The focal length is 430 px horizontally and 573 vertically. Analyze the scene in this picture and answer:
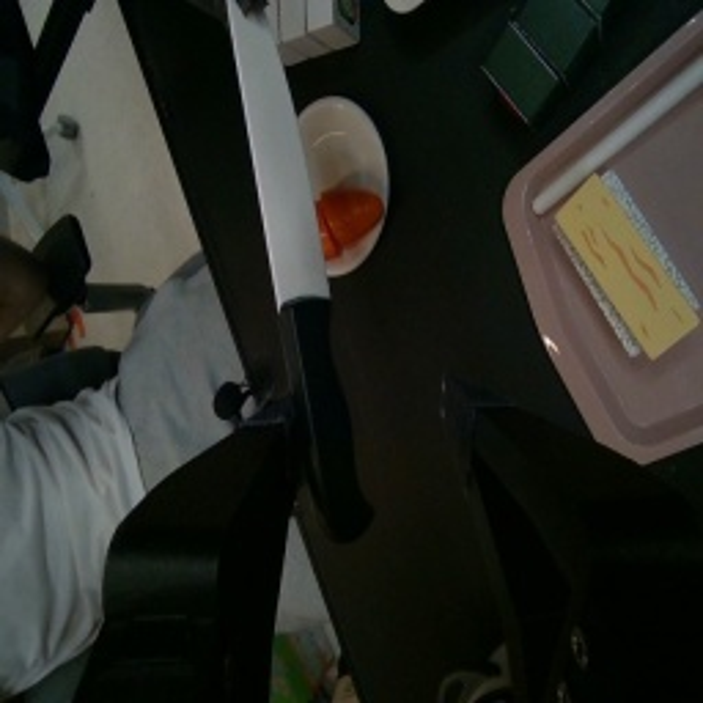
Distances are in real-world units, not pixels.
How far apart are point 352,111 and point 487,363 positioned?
177 millimetres

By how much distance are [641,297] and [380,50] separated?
0.223m

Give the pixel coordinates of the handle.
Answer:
[319, 413]

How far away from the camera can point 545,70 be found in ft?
0.807

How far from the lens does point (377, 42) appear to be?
32.7cm

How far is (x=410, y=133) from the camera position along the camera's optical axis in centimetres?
32.4

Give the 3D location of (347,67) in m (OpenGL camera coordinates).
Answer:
(-0.005, 0.168, -0.341)

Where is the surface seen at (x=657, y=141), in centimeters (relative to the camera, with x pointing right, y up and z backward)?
(17.5, 9.0, -24.6)

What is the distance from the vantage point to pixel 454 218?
0.315m

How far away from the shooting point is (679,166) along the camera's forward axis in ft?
0.794

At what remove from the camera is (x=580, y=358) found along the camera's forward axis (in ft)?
0.925

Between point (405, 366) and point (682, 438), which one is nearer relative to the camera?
point (682, 438)

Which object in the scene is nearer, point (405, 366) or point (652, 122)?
point (652, 122)

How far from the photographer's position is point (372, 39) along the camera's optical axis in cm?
32.8

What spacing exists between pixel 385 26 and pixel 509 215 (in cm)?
14.4

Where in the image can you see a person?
[83, 523]

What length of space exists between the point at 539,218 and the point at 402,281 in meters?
0.105

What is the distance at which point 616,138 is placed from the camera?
0.832 ft
